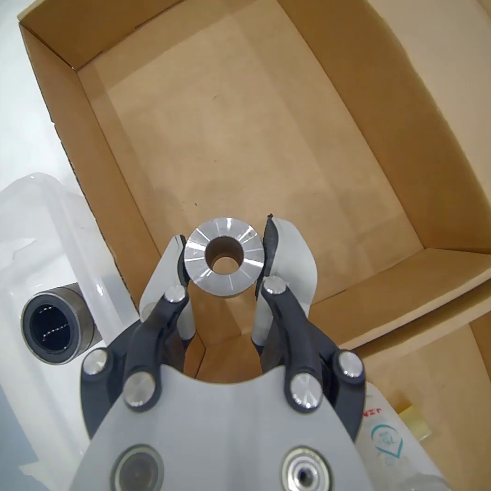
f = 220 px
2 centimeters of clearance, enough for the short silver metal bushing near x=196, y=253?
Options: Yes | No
No
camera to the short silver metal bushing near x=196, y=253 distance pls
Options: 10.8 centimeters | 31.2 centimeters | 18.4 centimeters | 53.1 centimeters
10.8 centimeters
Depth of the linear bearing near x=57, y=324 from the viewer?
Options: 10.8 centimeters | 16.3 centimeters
16.3 centimeters
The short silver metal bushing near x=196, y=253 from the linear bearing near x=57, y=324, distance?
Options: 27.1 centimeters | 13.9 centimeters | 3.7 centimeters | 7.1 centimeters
13.9 centimeters
